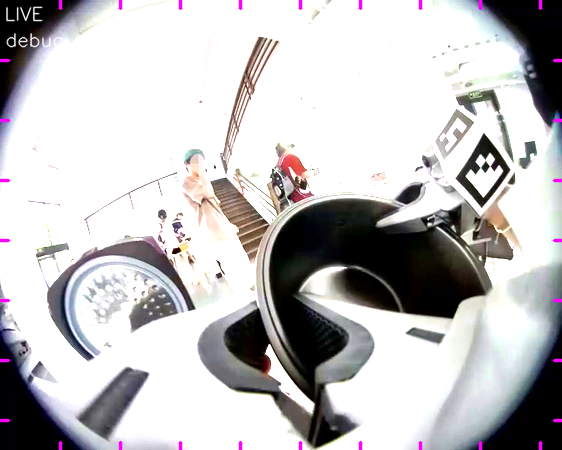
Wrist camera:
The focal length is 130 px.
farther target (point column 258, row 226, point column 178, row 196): point column 178, row 196
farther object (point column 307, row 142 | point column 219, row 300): point column 307, row 142
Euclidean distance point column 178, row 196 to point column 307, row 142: 5.30 metres
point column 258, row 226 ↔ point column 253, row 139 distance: 2.03 metres
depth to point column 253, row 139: 2.66 metres
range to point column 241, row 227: 3.09 metres
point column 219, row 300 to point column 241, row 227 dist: 1.82 metres
